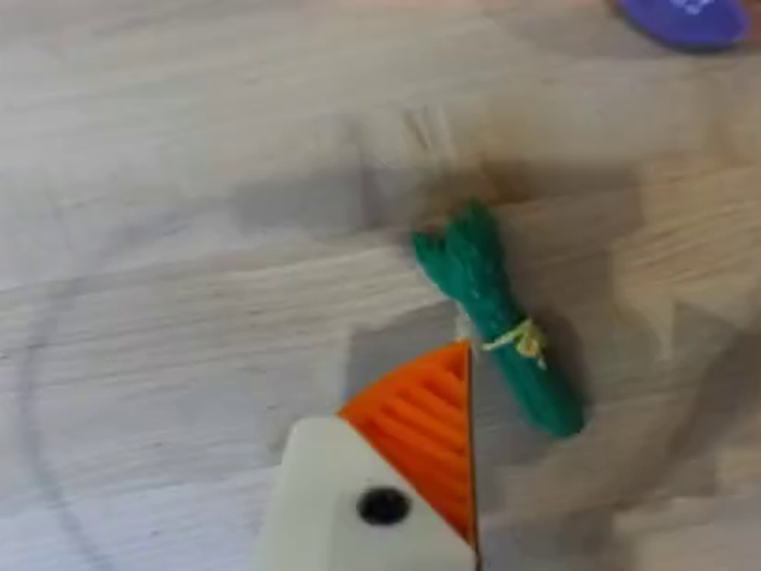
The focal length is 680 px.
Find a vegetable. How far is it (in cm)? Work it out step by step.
Position in the image: (500, 325)
Edge pixels: (446, 219), (555, 437)
Size in pixels = √((555 − 446)² + (437 − 219)²) = 244 px
True size ≈ 9.8 cm
Distance = focal length × true size / size in pixels = 680 × 9.8 / 244 = 27.3 cm
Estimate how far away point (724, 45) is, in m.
0.288
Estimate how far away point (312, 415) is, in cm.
28.9
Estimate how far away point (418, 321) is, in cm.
28.8
